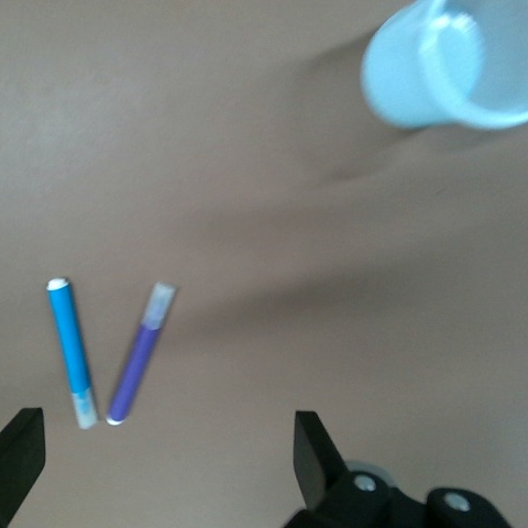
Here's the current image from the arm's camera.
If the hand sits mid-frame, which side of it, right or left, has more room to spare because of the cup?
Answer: left
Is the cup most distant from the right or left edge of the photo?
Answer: left
